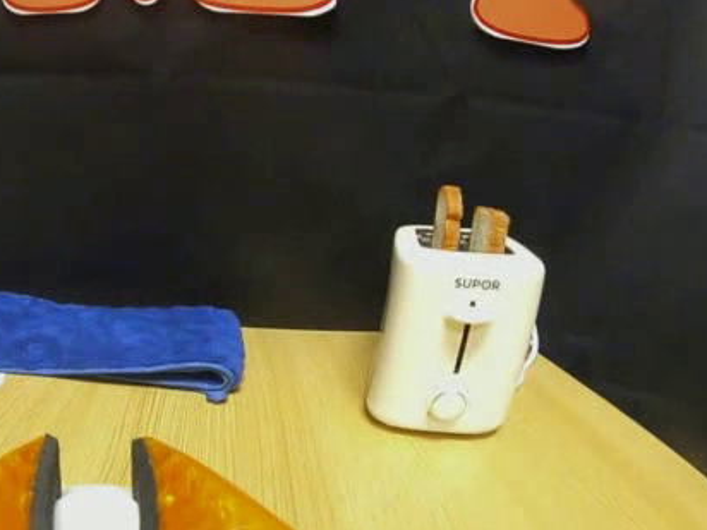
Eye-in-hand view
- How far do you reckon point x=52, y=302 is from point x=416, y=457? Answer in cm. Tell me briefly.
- About 43.2 centimetres, straight-line.
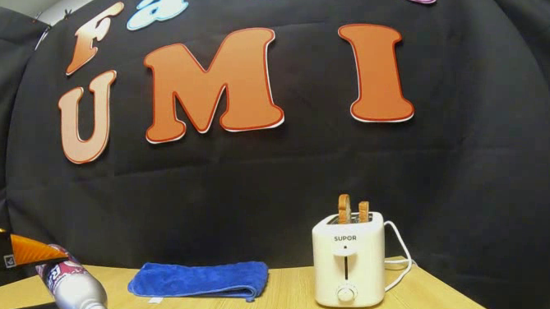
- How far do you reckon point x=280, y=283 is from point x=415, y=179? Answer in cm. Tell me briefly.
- About 41.3 centimetres, straight-line.
